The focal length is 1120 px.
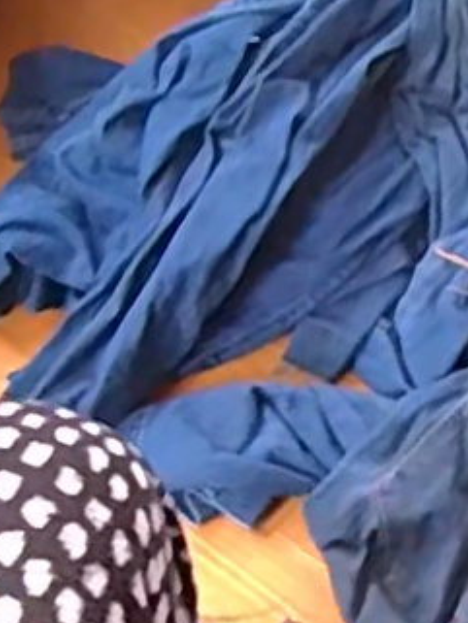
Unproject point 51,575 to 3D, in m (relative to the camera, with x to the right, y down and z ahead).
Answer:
(-0.063, 0.091, 0.407)

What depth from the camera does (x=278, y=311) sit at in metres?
0.948

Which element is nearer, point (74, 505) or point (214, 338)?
point (74, 505)

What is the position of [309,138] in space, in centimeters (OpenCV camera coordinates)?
(6.2, -14.1, 90.3)

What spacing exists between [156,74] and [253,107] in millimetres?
97

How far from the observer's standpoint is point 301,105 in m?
0.906

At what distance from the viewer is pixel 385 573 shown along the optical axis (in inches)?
28.52

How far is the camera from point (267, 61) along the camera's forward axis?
3.009ft

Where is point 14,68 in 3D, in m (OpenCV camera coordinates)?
(-0.217, -0.240, 1.108)

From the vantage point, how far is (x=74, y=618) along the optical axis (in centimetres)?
40.8

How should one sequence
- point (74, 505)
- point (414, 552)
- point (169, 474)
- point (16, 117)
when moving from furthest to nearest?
1. point (16, 117)
2. point (169, 474)
3. point (414, 552)
4. point (74, 505)

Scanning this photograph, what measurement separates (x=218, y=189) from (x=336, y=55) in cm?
15.3

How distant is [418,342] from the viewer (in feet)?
2.974

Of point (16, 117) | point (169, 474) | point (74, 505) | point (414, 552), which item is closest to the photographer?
point (74, 505)

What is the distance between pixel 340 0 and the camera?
0.921 metres

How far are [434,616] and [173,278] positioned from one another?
323 mm

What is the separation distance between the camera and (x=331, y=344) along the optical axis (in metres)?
0.939

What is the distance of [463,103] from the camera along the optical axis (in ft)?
3.192

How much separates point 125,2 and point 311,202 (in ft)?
1.198

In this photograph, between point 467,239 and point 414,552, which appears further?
point 467,239

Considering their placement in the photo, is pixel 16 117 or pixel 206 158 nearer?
pixel 206 158

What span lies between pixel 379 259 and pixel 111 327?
23.3 centimetres

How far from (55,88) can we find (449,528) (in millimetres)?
603
